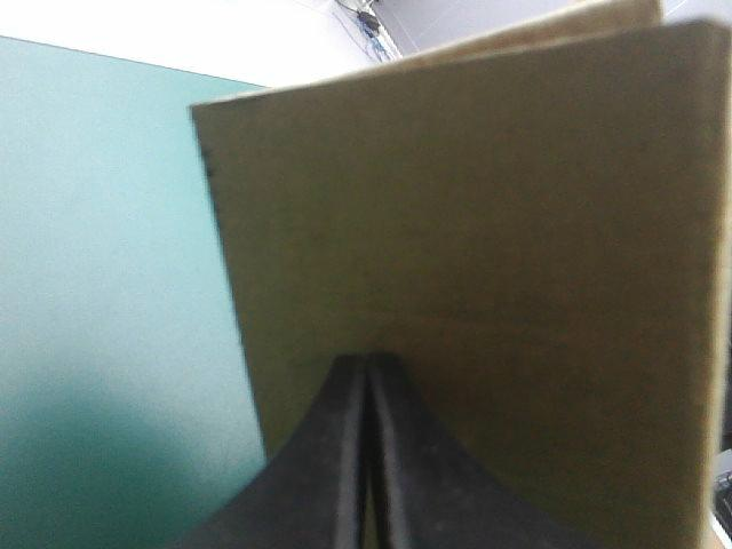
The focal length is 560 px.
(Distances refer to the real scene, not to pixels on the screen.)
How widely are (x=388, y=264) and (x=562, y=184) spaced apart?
1.44 inches

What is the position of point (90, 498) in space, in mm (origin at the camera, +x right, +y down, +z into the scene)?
(-153, 142, 322)

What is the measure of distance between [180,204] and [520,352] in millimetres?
453

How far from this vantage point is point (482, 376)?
109 mm

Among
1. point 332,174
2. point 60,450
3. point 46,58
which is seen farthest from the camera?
point 46,58

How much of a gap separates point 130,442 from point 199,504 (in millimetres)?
60

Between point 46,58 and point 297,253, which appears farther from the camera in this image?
point 46,58

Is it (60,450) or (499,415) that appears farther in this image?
(60,450)

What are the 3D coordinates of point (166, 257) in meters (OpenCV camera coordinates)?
(-0.159, 0.009, 0.463)

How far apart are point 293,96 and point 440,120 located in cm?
3.1

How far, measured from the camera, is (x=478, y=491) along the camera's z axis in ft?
0.227

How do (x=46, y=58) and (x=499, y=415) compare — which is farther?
(x=46, y=58)

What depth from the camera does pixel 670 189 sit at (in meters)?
0.084

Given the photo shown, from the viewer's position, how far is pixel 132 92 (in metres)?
0.548

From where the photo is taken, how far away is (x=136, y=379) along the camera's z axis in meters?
0.383

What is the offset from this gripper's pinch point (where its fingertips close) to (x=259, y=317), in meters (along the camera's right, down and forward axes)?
(-0.026, -0.015, 0.014)

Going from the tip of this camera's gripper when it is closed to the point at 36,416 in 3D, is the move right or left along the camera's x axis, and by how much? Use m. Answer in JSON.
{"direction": "left", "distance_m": 0.187}

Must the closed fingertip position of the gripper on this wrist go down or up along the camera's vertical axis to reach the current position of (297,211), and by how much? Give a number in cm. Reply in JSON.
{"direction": "up", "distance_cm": 3.9}

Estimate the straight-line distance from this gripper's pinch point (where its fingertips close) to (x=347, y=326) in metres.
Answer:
0.015

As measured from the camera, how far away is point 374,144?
10.5cm

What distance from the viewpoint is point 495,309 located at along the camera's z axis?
0.340ft

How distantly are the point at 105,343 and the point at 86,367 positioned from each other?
0.073 ft

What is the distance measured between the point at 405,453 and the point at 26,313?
1.141ft

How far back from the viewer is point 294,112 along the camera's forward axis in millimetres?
111

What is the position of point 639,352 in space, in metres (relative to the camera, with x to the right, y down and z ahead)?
(0.046, 0.017, 0.093)

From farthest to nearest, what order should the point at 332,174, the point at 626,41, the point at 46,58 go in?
the point at 46,58 → the point at 332,174 → the point at 626,41

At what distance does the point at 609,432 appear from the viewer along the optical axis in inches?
3.94
